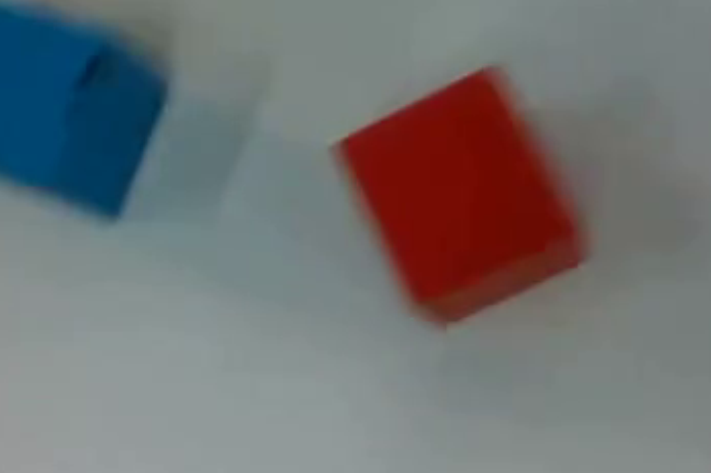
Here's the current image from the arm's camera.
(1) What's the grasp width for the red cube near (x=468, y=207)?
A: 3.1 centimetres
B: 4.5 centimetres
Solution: B
